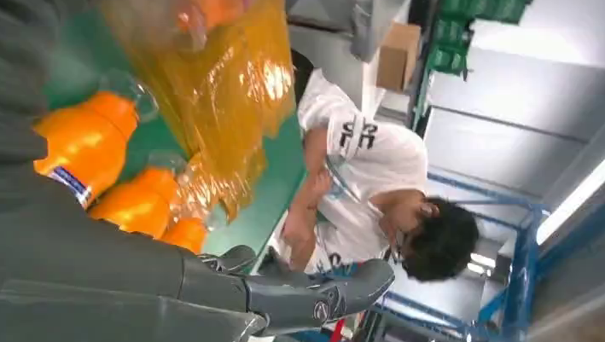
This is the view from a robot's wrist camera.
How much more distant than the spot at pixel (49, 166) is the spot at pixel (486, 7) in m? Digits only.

2.67

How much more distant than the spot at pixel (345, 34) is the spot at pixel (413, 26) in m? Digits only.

0.30

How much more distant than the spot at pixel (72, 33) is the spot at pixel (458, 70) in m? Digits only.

3.16

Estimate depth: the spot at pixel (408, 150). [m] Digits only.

1.09

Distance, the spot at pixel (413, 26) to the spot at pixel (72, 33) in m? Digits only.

1.53

